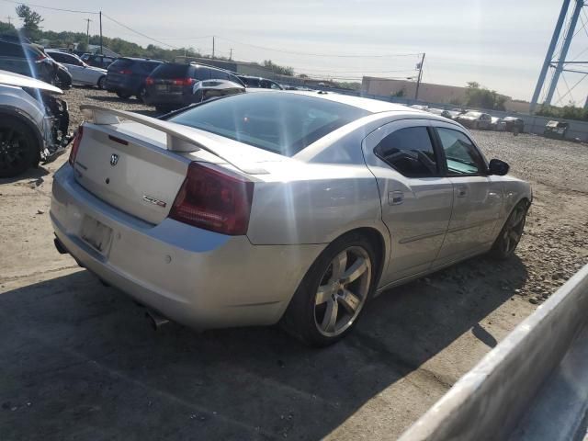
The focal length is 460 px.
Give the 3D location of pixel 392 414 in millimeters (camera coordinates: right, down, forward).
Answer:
(533, 1049, 2496)

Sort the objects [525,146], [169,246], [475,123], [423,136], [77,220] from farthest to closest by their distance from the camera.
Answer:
1. [475,123]
2. [525,146]
3. [423,136]
4. [77,220]
5. [169,246]

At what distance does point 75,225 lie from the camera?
2.75 metres

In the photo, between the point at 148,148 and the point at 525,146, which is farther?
the point at 525,146

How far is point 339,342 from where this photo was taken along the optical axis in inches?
122

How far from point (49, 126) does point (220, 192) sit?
14.7ft

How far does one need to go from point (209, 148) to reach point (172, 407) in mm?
1304

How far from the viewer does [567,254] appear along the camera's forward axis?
18.9ft

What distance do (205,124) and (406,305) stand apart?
7.02 ft

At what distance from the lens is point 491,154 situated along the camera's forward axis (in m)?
17.0

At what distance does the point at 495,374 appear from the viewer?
5.51ft

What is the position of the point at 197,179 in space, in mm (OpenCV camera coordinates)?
(-474, -202, 2283)

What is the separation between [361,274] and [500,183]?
2170mm

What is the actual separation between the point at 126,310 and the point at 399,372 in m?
1.82

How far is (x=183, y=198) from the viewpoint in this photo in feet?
7.58

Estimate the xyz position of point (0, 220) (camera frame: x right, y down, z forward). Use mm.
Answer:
(-2717, 4, 4281)

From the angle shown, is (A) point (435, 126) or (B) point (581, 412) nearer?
(B) point (581, 412)

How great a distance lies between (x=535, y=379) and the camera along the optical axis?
227 centimetres

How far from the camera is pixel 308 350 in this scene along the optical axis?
9.65 ft

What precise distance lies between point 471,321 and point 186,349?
7.54 ft

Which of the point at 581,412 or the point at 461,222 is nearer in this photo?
the point at 581,412

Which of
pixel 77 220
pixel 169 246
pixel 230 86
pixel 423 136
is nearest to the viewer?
pixel 169 246

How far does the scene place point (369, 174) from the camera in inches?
114
